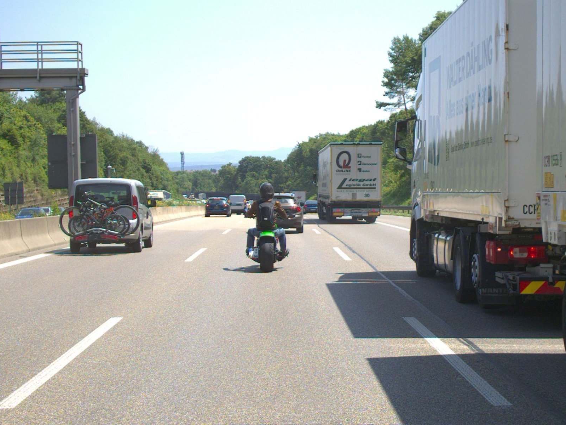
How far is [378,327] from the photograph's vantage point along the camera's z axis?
1357 cm

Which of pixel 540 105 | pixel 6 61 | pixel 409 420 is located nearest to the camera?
pixel 409 420

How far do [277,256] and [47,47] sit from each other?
24.5 meters

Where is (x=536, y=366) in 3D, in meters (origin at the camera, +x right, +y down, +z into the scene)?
(2.23, 1.34, 10.66)

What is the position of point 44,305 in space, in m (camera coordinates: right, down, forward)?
(-3.14, 1.21, 15.97)

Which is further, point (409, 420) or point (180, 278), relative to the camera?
point (180, 278)

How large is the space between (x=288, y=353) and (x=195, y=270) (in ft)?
38.0

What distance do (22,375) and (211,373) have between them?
1548 millimetres

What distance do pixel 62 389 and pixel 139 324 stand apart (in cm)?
439

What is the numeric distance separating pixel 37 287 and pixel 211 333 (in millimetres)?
6487

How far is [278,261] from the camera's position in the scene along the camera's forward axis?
70.9 ft

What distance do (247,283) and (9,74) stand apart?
26558 millimetres

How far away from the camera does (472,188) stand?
622 inches

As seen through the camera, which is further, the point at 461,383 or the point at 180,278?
the point at 180,278

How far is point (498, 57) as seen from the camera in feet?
45.8

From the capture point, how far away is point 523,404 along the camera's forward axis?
8773mm

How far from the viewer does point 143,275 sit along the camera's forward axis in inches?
852

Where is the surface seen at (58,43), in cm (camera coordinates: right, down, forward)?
(-828, -618, 4464)

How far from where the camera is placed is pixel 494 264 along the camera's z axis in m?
14.5

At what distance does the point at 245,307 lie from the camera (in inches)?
621

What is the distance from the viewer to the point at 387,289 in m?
18.6

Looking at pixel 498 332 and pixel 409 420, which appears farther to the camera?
pixel 498 332

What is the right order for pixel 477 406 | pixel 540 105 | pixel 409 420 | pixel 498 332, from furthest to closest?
pixel 498 332 > pixel 540 105 > pixel 477 406 > pixel 409 420
